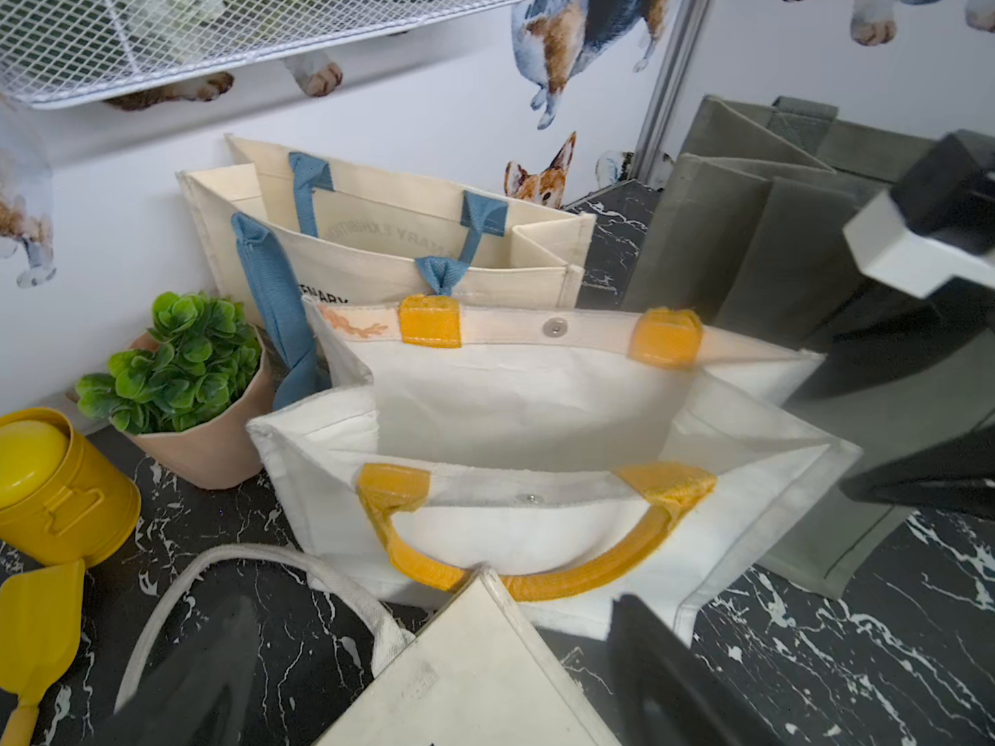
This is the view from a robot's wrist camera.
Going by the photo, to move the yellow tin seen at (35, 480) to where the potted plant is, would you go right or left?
right
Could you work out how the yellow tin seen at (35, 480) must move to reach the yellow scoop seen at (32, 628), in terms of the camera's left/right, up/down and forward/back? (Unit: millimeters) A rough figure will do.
left: 20, down: 116, forward: 21
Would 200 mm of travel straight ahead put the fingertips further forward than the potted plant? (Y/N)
N
